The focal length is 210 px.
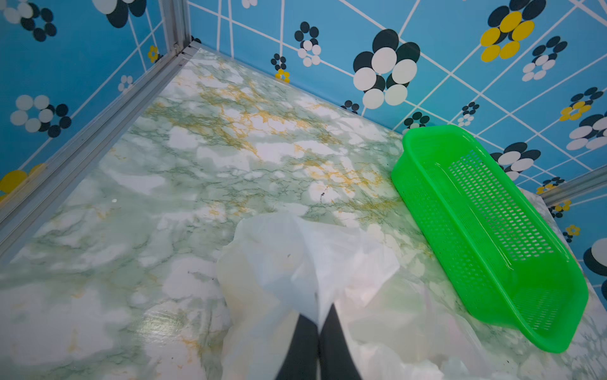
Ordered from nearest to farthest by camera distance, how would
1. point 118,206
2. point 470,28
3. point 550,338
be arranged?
point 118,206
point 550,338
point 470,28

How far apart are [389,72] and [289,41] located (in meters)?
0.242

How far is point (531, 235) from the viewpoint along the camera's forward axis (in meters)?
0.446

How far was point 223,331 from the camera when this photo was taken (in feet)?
0.793

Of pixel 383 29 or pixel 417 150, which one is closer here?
pixel 383 29

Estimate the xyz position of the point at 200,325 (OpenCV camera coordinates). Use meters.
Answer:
(-0.130, 0.155, 0.237)

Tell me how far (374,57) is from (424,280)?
17.39 inches

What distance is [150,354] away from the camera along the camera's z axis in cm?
21.3

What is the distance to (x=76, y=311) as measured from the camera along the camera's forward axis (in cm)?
20.9

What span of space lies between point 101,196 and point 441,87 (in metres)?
0.664

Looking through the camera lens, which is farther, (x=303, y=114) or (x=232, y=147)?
(x=303, y=114)

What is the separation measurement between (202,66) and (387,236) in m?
0.487

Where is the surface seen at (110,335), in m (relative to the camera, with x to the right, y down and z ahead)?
(-0.203, 0.146, 0.209)

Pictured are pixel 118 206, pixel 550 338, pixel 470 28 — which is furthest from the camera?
pixel 470 28

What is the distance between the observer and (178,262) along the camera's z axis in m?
0.259

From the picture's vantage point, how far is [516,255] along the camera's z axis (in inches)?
18.41

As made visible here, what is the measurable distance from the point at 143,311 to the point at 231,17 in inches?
19.88

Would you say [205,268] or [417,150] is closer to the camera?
[205,268]

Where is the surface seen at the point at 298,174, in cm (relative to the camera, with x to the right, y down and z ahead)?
(-3.4, -0.4, 39.1)

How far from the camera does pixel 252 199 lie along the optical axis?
0.334 m

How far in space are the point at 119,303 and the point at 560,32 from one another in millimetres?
805

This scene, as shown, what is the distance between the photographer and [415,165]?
38.2 cm

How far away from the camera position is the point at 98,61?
12.98 inches
